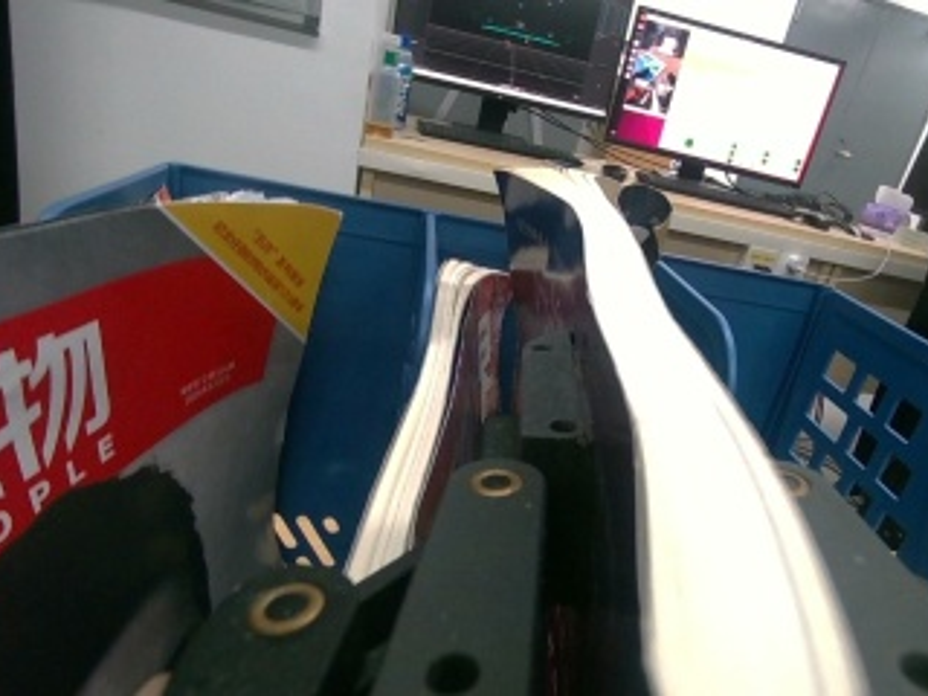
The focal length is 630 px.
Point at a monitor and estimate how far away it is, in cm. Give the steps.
Pixel: (723, 94)
Opposite edges: (618, 87), (818, 139)
Size in pixels = sqrt((818 - 618)**2 + (139 - 87)**2) = 207 px
Physical size ~ 61.3 cm
Depth = focal length * physical size / size in pixels = 630 * 61.3 / 207 = 186.6 cm
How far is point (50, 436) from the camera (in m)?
0.132
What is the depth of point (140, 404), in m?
0.157
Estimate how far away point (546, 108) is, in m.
1.734
